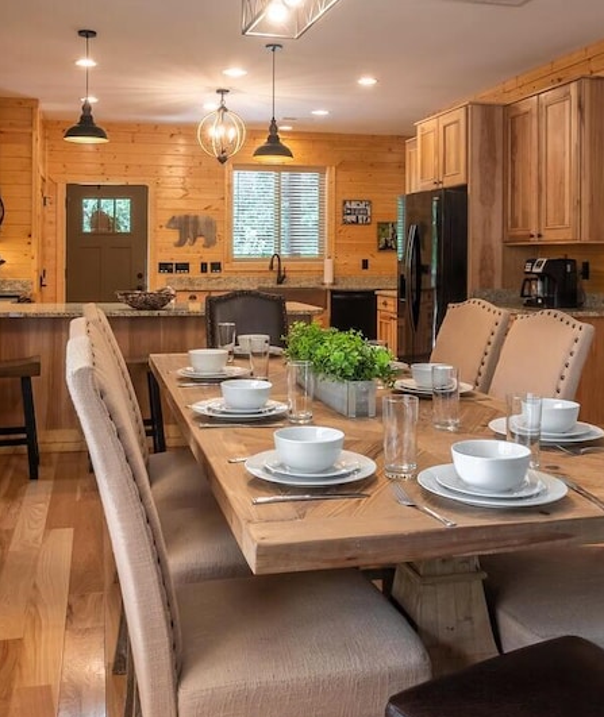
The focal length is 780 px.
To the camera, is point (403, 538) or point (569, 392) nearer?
point (403, 538)

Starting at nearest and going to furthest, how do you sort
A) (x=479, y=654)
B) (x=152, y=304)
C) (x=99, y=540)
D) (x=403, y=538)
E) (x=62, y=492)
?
1. (x=403, y=538)
2. (x=479, y=654)
3. (x=99, y=540)
4. (x=62, y=492)
5. (x=152, y=304)

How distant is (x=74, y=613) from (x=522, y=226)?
4.28m

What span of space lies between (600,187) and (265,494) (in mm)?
4495

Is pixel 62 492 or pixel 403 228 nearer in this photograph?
pixel 62 492

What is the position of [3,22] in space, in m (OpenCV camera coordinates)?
(-1.82, -2.05, 4.70)

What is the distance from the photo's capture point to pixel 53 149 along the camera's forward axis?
25.3 ft

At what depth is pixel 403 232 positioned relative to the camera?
6335 mm

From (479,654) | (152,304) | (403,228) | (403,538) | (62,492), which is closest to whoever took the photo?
(403,538)

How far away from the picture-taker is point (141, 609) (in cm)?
123

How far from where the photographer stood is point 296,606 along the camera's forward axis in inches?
58.3

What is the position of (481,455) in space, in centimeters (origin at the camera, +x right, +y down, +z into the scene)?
(33, 18, 146)

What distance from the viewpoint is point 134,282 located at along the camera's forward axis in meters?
8.04

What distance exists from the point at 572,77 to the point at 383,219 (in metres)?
3.31

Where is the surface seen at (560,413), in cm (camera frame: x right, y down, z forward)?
(58, 13, 177)

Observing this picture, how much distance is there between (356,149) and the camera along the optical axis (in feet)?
28.0

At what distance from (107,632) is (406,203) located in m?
4.68

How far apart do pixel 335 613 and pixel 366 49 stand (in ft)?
15.2

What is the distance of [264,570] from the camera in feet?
3.69

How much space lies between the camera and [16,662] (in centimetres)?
221

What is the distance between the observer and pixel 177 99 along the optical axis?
22.1 ft

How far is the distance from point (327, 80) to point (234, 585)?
526 cm

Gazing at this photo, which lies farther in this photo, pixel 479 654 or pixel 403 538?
pixel 479 654
